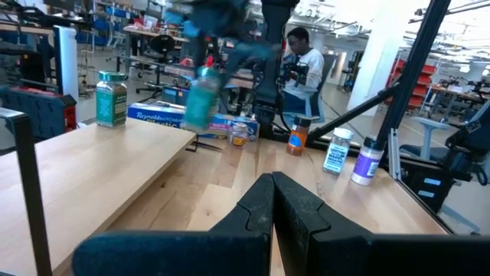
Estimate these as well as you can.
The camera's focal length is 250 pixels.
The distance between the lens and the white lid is 58.2 cm.
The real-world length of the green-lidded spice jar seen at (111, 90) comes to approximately 10.6 cm.
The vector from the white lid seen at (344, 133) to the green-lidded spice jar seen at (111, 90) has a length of 50.5 cm.
